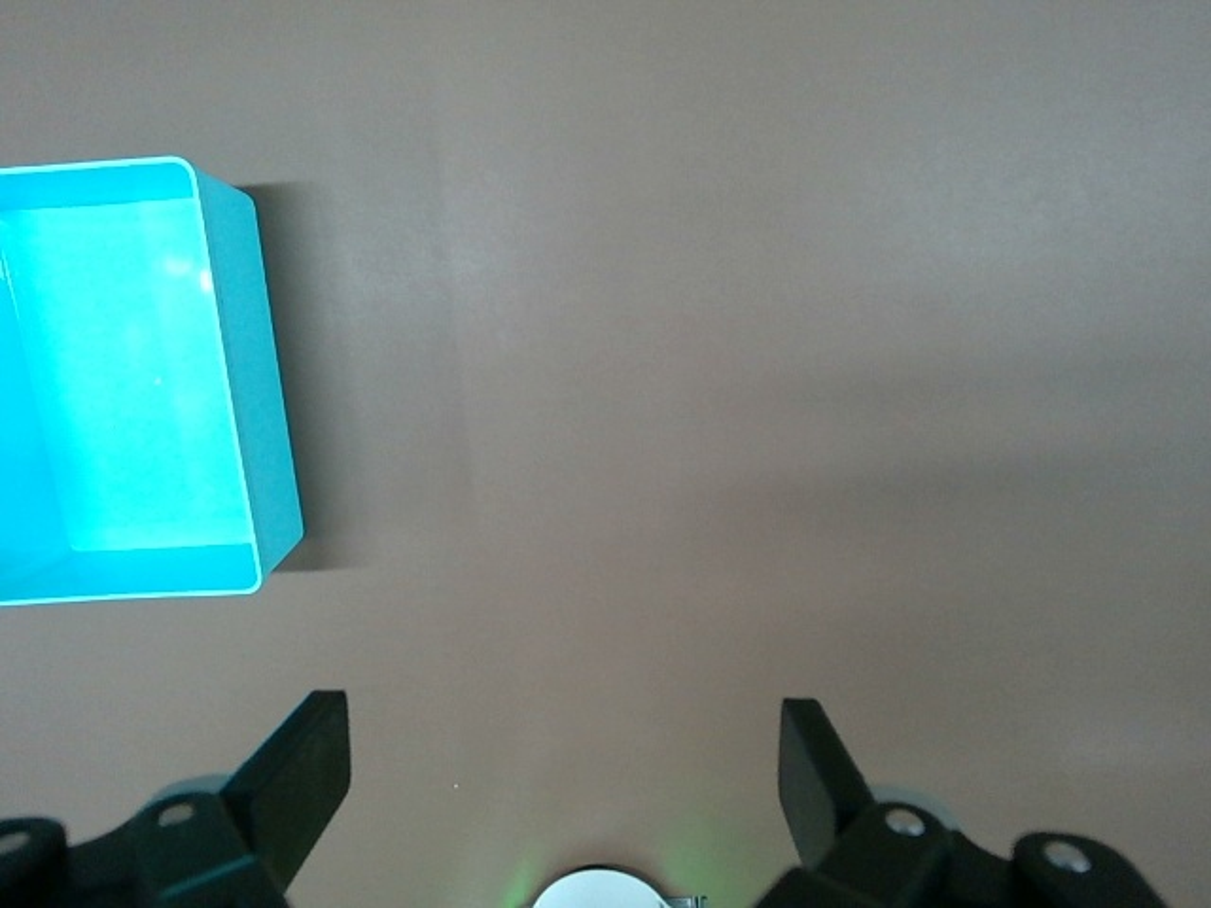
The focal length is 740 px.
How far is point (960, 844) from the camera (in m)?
0.105
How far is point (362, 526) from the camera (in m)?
0.661
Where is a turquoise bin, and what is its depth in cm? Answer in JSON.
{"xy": [148, 464], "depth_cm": 65.6}
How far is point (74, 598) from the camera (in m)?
0.574
